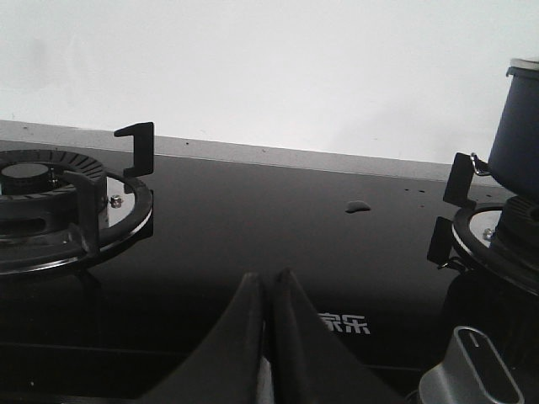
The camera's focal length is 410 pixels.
Sweeping sideways from the photo's centre, which direction gets you to the edge without ever passing the bare burner located at column 38, row 198, left or right?
right
In a left-right mirrored copy of the photo, which side of the bare burner located at column 38, row 198 is the grey control knob located at column 472, row 370 on, right or left?
left
Is the part of the pot located at column 516, row 126 lost if only the left half of the frame is kept?
yes
After exchanging the positions of the grey control knob located at column 472, row 370 and the bare burner located at column 38, row 198, would the camera see the bare burner located at column 38, row 198 as the more distant of the two?
no
Which way should the camera turn, right or left, for the grey control knob located at column 472, row 370 to leave the frame before whatever is at the centre of the current view does?
left
To get the pot located at column 516, row 126 more centred, should the arm rotate the camera a bit left?
no
